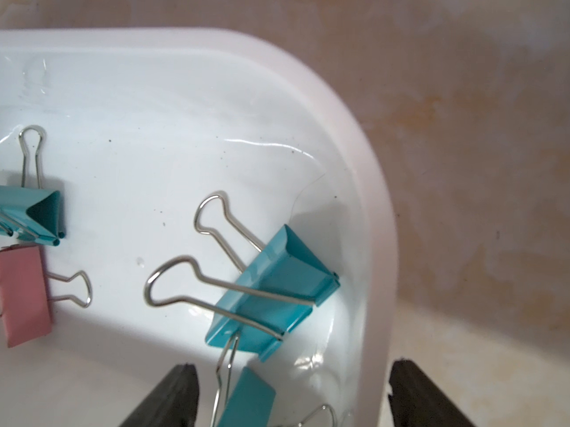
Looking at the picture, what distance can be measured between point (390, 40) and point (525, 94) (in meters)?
0.05

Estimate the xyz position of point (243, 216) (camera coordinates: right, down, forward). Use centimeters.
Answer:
(-2.0, 0.1, 14.4)

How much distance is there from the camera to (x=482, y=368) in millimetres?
122

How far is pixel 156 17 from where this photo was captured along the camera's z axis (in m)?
0.15

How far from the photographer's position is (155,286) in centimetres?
16.3

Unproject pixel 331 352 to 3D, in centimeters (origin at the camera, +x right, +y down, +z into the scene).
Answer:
(2.2, 6.2, 14.0)

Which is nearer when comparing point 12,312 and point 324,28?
point 324,28

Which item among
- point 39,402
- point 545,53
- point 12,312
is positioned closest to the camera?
point 545,53

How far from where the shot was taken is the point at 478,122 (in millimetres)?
117

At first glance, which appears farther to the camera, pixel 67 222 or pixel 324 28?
pixel 67 222

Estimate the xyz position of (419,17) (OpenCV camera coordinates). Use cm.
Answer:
(5.4, -7.4, 12.1)

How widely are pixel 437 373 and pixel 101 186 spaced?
191mm

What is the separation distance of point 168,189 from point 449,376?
155 millimetres

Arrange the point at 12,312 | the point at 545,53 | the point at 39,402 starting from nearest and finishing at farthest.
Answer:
the point at 545,53
the point at 39,402
the point at 12,312

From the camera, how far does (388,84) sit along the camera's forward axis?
0.412ft

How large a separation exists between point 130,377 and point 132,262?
63 mm

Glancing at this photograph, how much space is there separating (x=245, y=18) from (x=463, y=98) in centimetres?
10.2

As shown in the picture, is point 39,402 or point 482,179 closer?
point 482,179

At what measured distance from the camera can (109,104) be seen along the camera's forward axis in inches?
5.50

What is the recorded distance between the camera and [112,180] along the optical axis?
0.542 ft

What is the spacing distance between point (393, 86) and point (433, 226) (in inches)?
2.26

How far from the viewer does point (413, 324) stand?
12.9cm

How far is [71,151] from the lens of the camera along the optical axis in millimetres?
172
